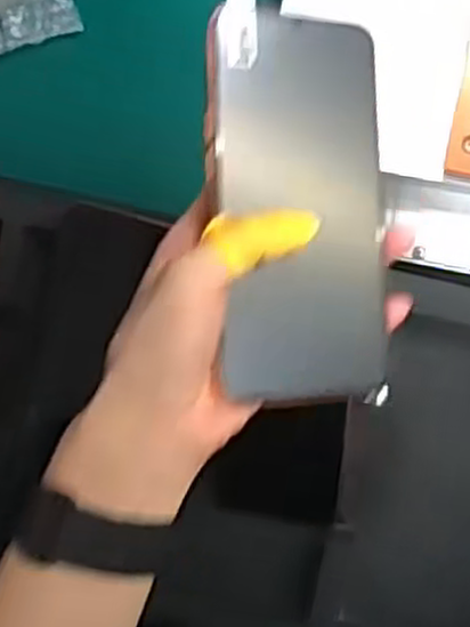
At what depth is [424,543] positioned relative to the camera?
0.501 meters

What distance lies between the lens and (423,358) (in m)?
0.501

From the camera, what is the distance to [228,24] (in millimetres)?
354

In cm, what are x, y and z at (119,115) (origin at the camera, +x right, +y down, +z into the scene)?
(-8.2, -14.3, 63.8)

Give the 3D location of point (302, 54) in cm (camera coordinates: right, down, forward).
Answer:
(2.9, -11.0, 36.4)

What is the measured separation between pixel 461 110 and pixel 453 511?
22.4cm

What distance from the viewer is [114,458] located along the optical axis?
1.138 feet

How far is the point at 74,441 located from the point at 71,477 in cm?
1.3

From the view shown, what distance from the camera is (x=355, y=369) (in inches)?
14.92

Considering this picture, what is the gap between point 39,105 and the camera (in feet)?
2.099

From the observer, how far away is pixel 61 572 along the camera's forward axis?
35.3cm

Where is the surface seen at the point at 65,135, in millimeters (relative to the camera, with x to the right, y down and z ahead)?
(-120, -129, 644)

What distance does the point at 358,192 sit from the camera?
1.208 feet

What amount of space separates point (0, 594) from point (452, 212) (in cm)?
29.1

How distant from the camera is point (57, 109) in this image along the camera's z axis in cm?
64.0

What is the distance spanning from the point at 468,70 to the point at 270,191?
0.152 meters
